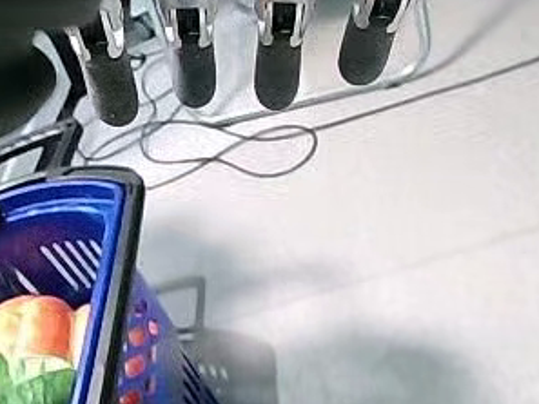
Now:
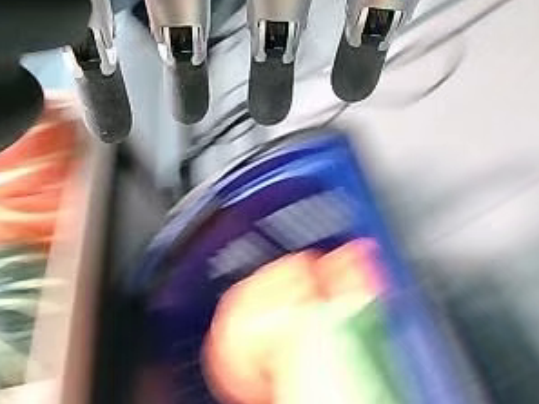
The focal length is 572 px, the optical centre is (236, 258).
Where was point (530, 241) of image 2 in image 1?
[310, 343]
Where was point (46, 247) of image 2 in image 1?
out of view
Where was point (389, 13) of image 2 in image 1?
on the gripper
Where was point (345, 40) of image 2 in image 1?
on the gripper
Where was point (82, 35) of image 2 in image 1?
on the gripper
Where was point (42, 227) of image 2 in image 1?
out of view
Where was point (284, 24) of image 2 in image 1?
on the gripper
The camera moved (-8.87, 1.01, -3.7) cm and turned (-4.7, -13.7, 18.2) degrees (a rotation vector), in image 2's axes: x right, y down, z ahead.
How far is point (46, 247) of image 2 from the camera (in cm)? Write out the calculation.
Match in image 1: out of view, so can't triangulate
Depth ≈ 60.0 cm
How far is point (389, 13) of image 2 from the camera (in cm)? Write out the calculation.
Match in image 1: it moves with the camera, so can't triangulate
Depth ≈ 14.0 cm
